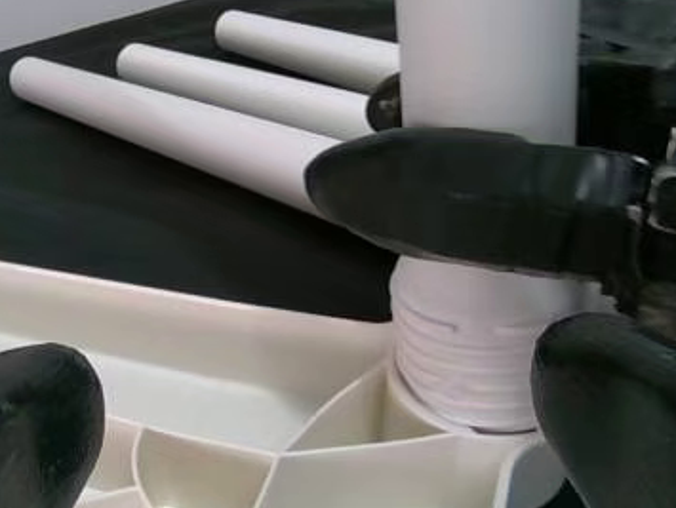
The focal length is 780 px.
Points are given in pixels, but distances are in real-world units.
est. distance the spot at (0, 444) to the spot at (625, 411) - 6.4 cm
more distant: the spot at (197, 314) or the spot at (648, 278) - the spot at (197, 314)
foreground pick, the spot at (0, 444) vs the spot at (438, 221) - the spot at (0, 444)
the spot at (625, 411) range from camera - 8.5 cm
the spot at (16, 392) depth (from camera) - 7.8 cm
